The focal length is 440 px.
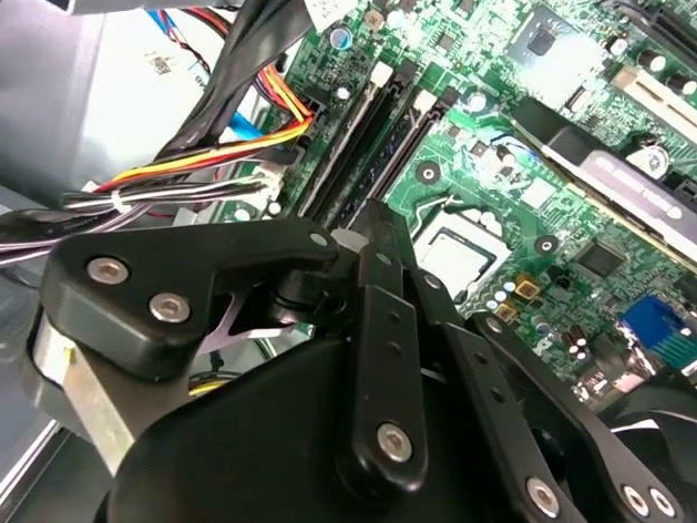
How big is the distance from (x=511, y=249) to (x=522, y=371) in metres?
0.13

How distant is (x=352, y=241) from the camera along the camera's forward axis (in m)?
0.14

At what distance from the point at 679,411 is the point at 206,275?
21.0 cm

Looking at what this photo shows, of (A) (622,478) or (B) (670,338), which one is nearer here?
(A) (622,478)

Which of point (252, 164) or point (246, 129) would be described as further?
point (252, 164)

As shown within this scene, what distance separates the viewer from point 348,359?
0.08 metres

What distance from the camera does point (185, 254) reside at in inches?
3.47

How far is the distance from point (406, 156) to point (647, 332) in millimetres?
161

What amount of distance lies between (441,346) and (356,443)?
0.151 ft

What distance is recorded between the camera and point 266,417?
6.7 cm

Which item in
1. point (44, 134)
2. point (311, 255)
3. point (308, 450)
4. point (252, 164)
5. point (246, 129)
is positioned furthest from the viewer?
point (44, 134)

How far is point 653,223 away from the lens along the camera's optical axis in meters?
0.14

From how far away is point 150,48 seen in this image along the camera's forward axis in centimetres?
15.3

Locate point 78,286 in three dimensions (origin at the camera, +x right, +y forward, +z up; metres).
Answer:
(-0.043, 0.069, -0.004)

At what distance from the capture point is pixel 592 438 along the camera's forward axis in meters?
0.09

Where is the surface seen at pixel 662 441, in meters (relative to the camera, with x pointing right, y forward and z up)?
(0.143, 0.199, -0.082)

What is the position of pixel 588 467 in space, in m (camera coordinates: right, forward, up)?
(0.048, 0.088, -0.041)

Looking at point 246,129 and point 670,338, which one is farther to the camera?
point 670,338

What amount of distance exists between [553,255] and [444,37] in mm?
125

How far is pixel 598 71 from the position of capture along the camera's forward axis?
18.4 centimetres

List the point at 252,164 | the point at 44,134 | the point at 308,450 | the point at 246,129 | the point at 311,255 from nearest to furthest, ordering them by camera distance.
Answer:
the point at 308,450 < the point at 311,255 < the point at 246,129 < the point at 252,164 < the point at 44,134

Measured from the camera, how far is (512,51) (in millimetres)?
183

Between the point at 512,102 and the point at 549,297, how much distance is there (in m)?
0.11
